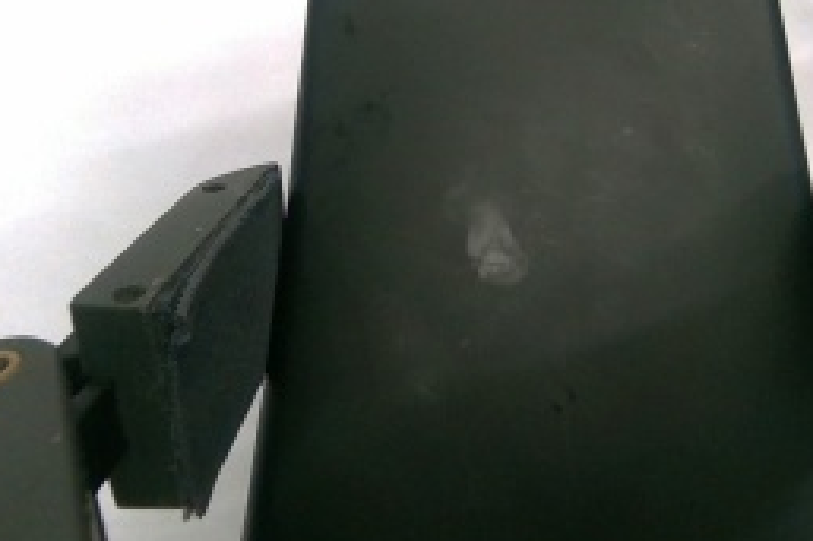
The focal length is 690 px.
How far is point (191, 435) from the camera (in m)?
0.07
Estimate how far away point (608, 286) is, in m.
0.09
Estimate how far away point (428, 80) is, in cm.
10.2
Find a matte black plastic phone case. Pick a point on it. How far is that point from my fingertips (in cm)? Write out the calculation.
Where the fingertips would meet: at (539, 208), depth ≈ 11.2 cm
Matte black plastic phone case: at (558, 406), depth ≈ 8.6 cm
Forward = object depth − fingertip depth = 8.6 − 11.2 = -2.6 cm
Right of the fingertips ≈ 0.0 cm
Down from the fingertips ≈ 2.4 cm
Distance = √(forward² + right² + down²) = √((-2.6)² + 0.0² + 2.4²) = 3.5 cm
